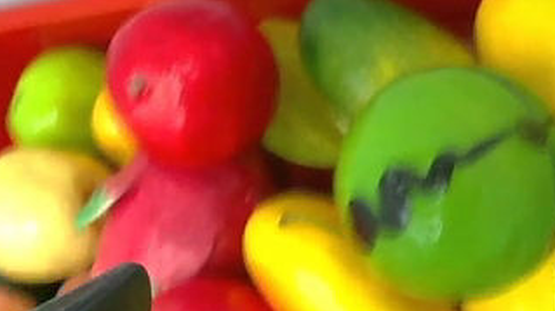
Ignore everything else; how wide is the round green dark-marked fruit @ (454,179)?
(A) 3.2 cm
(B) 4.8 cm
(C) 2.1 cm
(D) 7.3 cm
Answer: (D) 7.3 cm
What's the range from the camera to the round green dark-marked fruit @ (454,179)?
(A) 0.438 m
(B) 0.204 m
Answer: (B) 0.204 m
